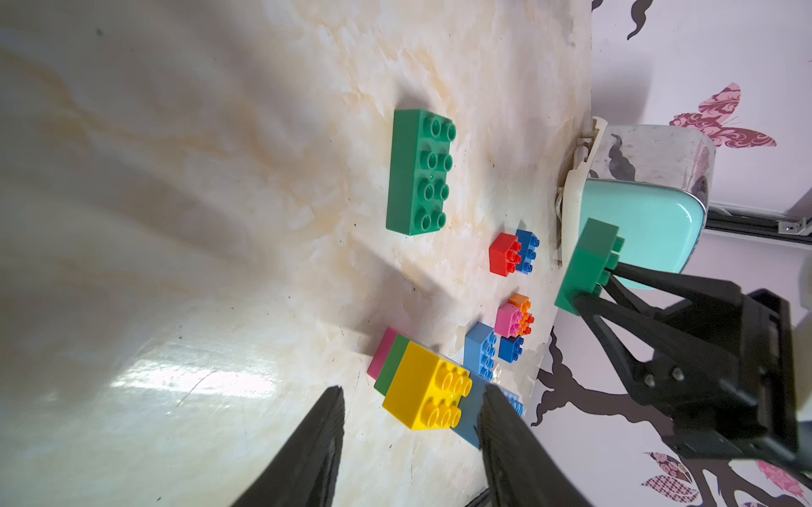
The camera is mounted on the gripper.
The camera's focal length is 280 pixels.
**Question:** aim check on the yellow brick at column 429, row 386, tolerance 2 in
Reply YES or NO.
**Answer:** YES

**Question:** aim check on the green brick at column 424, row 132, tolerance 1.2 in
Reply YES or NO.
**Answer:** NO

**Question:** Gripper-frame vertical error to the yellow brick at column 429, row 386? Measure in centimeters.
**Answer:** down by 2.6 cm

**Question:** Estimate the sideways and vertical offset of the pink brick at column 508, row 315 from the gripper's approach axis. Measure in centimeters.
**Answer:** right by 12.6 cm, down by 14.7 cm

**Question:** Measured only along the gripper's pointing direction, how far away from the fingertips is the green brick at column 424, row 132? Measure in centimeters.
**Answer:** 9.5 cm

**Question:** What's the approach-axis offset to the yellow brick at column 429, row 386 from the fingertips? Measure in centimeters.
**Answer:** 2.6 cm

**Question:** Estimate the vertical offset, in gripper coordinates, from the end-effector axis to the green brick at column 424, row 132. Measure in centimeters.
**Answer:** up by 6.9 cm

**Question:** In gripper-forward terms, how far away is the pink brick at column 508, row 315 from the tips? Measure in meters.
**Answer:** 0.215 m

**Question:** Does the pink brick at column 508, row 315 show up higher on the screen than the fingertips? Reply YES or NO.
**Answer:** YES

